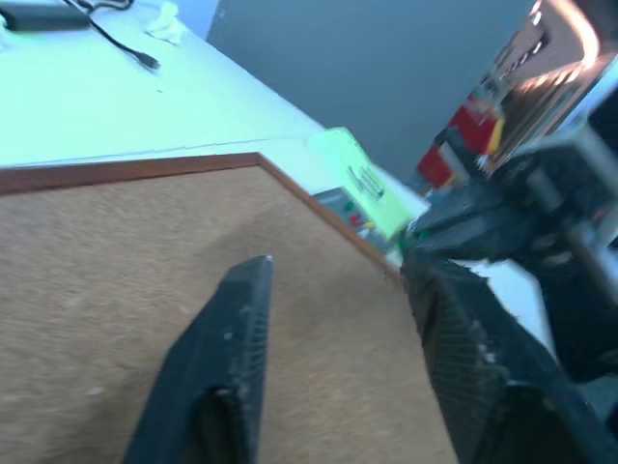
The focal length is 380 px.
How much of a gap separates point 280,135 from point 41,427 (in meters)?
0.437

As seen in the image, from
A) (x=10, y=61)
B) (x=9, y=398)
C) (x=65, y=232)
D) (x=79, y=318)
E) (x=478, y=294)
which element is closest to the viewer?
(x=478, y=294)

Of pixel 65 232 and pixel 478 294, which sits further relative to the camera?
pixel 65 232

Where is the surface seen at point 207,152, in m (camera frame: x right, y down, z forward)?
(-0.096, -0.079, 0.356)

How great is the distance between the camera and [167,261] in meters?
0.199

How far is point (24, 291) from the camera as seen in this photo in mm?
146

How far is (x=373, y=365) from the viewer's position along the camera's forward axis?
221 millimetres

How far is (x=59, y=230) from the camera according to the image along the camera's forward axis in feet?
0.583

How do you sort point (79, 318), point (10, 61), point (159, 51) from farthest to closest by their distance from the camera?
point (159, 51), point (10, 61), point (79, 318)

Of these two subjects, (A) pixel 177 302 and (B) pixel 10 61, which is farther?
(B) pixel 10 61

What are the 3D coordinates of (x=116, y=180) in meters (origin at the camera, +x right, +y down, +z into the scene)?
(-0.117, -0.034, 0.228)

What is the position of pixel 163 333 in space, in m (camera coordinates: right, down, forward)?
(-0.063, 0.043, 0.164)

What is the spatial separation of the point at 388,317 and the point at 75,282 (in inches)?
7.70

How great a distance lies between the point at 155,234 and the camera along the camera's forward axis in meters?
0.211

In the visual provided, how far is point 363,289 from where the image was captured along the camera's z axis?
283 mm

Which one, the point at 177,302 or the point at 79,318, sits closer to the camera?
the point at 79,318

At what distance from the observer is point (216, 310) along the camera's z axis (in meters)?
0.072

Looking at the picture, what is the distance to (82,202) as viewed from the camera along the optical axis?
20.0cm

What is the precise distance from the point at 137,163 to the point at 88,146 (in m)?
0.042

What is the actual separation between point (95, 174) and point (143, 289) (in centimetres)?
8.9

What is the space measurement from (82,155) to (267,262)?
8.41 inches

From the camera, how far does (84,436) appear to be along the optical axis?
12.1cm

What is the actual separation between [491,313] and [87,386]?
134 mm
